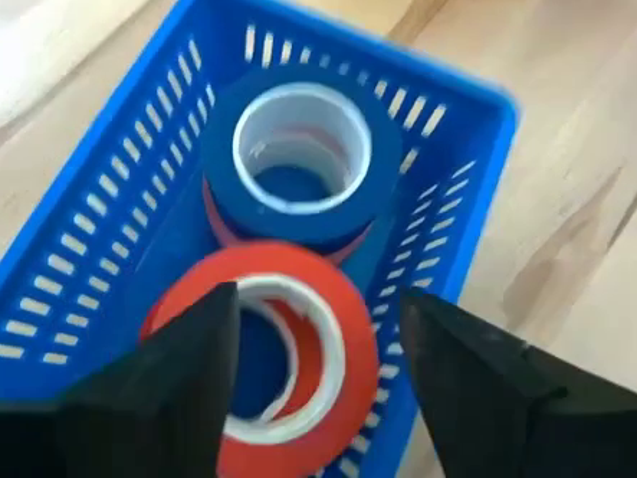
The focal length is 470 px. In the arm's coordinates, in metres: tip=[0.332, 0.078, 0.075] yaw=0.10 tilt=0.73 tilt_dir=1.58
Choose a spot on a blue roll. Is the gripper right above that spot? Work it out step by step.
Blue roll: pixel (304, 133)
Where the gripper would land: (285, 349)
Gap right in the picture ≈ 0.004 m
Gap up in the picture ≈ 0.077 m
Picture right, in the arm's axes = (cos(yaw), sin(yaw)) = (cos(0.10), sin(0.10)) = (0.995, 0.100)
Picture up, in the arm's axes = (-sin(yaw), cos(yaw)) = (-0.100, 0.995)
Move = gap right × picture right + gap up × picture up = 0.004 × (0.995, 0.100) + 0.077 × (-0.100, 0.995) = (-0.004, 0.077) m
Target = tip + move = (0.332, 0.078) + (-0.004, 0.077) = (0.328, 0.155) m
Length of the move = √((-0.004)² + 0.077²) = 0.077 m
Lined up (within 0.02 m)? 0.077 ≥ 0.02, so no
